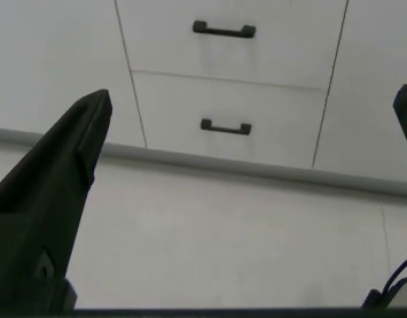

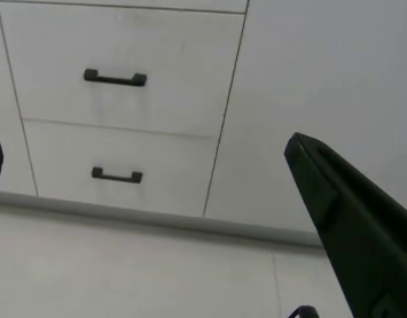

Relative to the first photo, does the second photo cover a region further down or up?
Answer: up
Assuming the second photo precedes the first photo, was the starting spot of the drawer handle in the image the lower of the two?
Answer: yes
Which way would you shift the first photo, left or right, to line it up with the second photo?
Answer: left
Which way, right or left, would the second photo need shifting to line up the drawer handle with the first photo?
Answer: right
